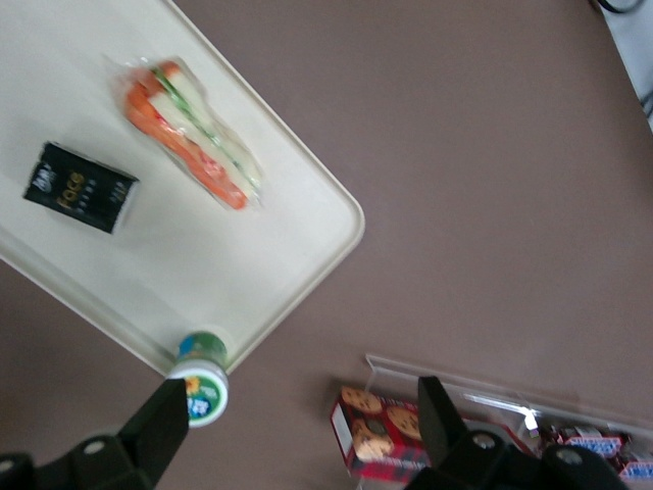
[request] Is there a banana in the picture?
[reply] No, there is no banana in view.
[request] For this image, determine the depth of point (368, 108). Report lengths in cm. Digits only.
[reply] 40.5
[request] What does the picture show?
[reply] A robot gripper's view of a brownish surface with a white tray holding a wrapped sandwich and a black packet, a small container at the tray's edge, and a clear bin with a red cookie box and other packaged snacks.
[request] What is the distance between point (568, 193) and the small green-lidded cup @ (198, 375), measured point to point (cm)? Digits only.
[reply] 46.8
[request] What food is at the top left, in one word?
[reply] Sandwich
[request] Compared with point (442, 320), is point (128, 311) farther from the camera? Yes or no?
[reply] no
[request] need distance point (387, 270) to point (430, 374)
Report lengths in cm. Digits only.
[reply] 16.0
